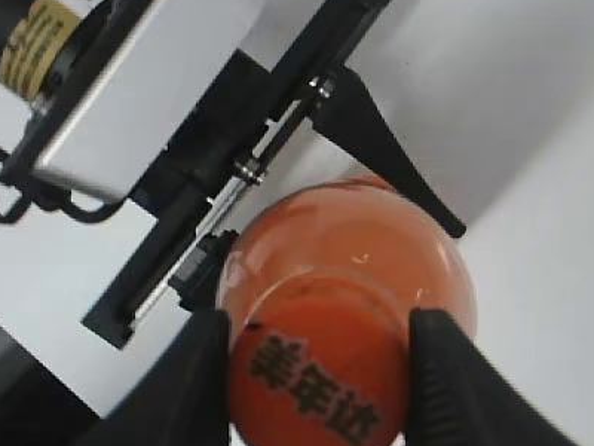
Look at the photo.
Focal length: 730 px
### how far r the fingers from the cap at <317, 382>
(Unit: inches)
The fingertips are 0.5in from the cap at <317, 382>.

